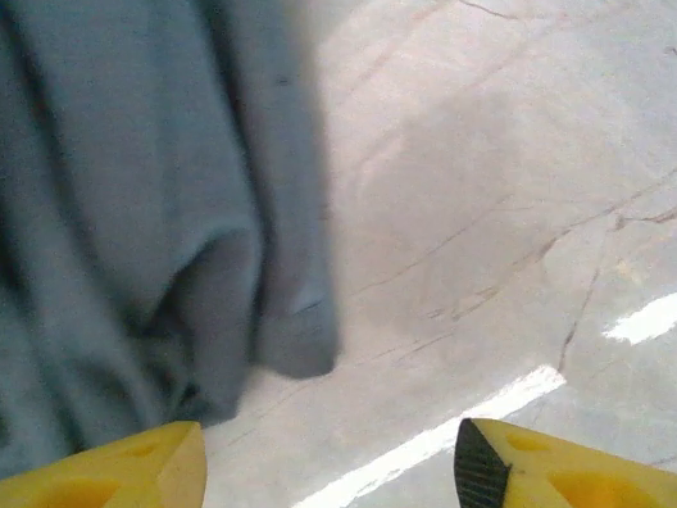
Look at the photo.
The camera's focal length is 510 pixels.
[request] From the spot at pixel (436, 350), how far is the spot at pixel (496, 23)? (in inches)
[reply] 3.4 in
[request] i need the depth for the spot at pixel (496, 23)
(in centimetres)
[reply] 12.3 cm
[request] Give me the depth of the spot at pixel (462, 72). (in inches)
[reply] 5.0 in
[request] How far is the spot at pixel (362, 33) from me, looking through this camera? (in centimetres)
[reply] 13.0 cm
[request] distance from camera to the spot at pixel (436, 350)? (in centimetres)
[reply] 14.4 cm
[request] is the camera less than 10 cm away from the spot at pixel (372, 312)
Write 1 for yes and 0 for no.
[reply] 0
